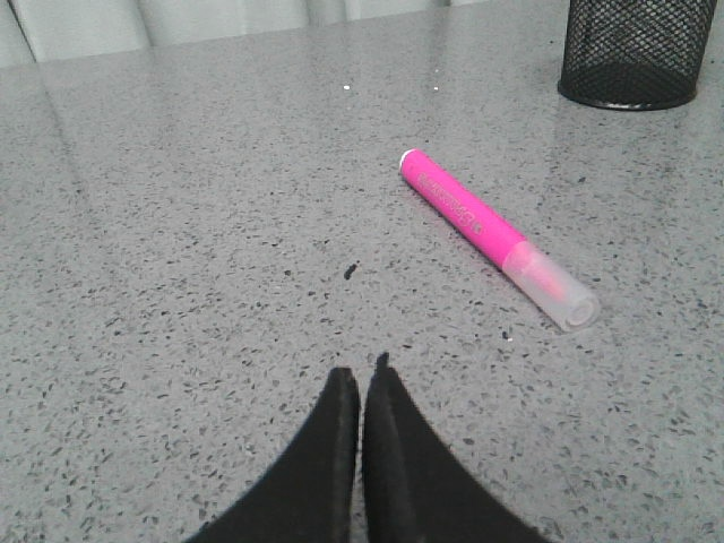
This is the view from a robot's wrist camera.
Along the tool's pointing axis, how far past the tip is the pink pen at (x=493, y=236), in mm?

I'd say 109 millimeters.

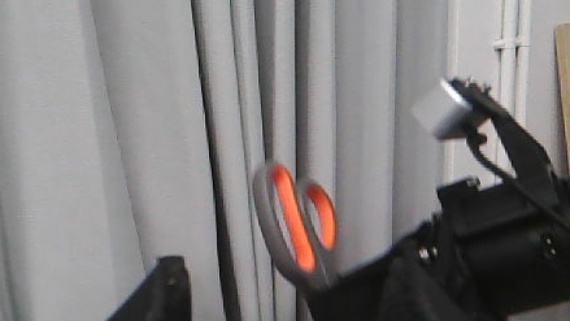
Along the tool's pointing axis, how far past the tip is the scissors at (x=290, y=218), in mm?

I'd say 207 millimeters.

